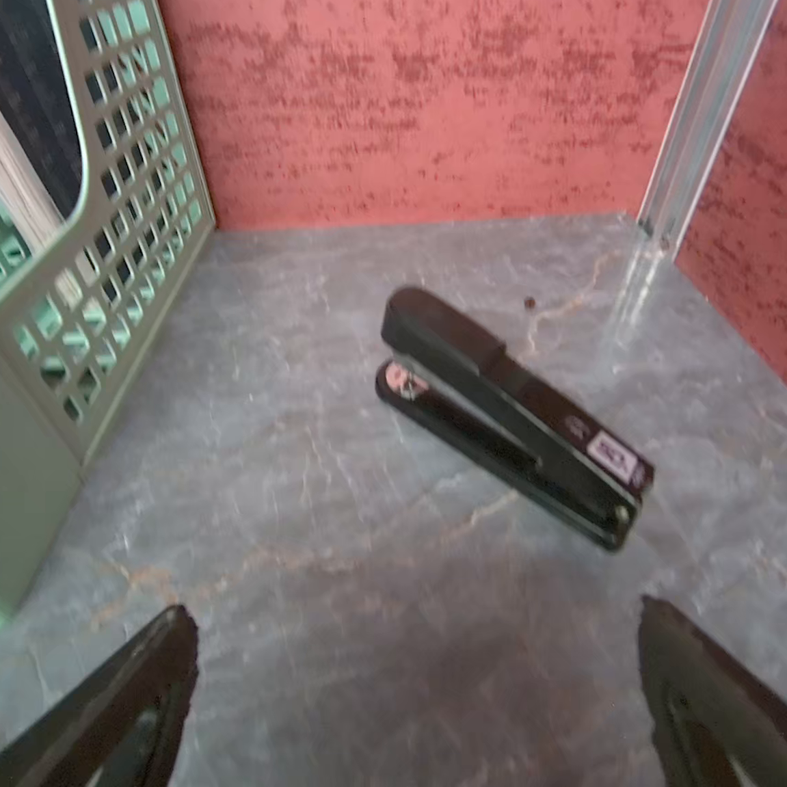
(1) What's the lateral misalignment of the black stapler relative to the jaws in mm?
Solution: 46 mm to the right.
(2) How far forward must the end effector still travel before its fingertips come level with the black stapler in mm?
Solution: 118 mm.
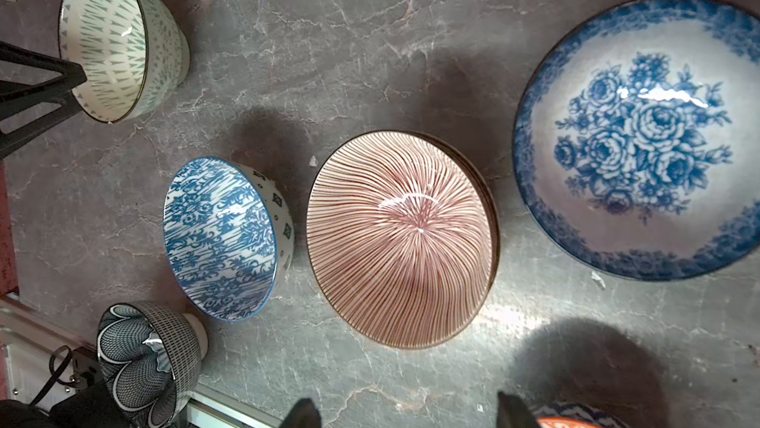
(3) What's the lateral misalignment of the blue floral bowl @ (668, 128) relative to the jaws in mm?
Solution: 142 mm to the right.
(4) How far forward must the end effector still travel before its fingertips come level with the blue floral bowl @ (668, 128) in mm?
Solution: 147 mm.
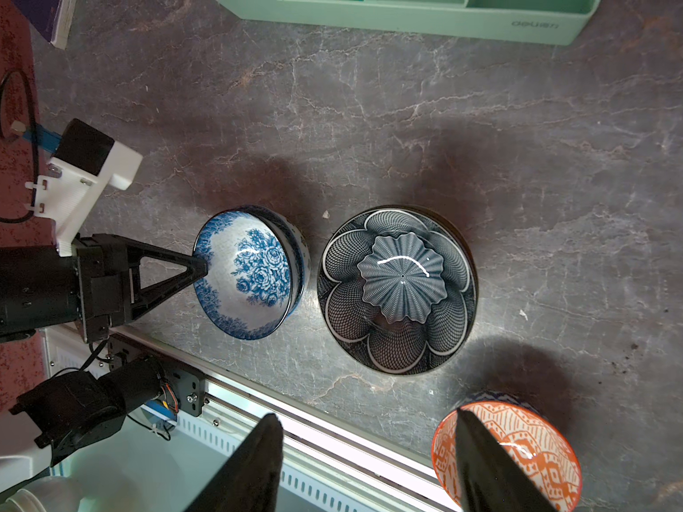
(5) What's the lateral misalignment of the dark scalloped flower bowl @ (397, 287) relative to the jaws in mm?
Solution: 27 mm to the right.
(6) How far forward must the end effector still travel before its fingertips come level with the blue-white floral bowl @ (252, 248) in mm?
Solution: 219 mm.
